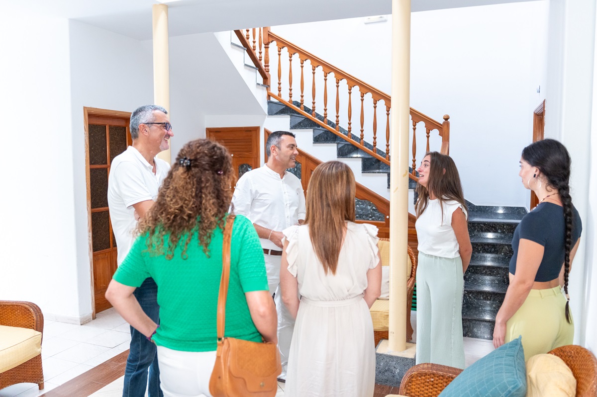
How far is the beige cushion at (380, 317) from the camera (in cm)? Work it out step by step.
Edge pixels: (379, 299), (378, 331)
Real size ≈ 24.6 cm
Size in pixels = sqrt((379 - 378)^2 + (331 - 299)^2) = 32 px
Focal length ≈ 450 px
Depth = focal length * real size / size in pixels = 450 * 24.6 / 32 = 345.9 cm
